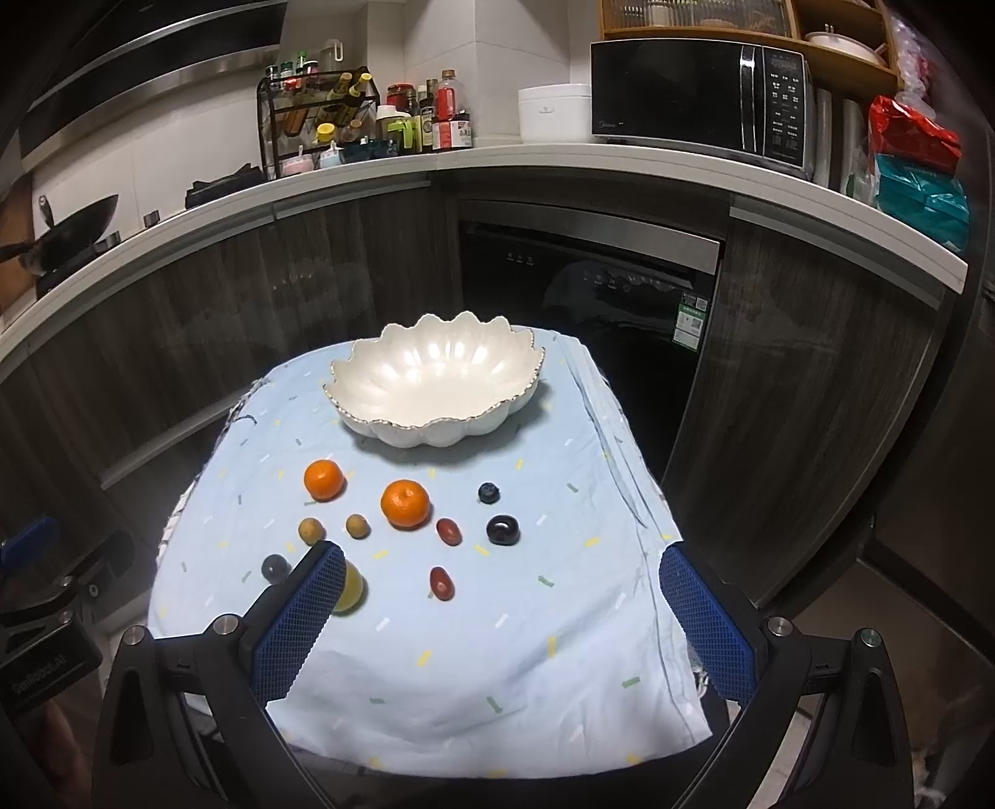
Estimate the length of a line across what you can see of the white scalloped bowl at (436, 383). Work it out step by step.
Physical size ~ 27.4 cm
Edges: (335, 406), (543, 352)
Apparent size = sqrt((543 - 335)**2 + (406 - 352)**2) = 215 px
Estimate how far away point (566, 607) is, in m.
0.28
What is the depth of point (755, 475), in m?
0.53
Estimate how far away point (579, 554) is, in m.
0.32
